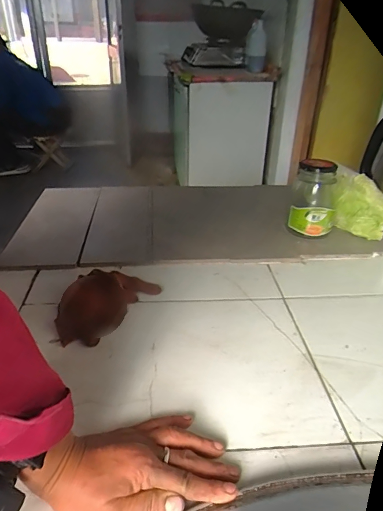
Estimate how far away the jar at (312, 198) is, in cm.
77.5
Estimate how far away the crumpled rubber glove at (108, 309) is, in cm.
57.0
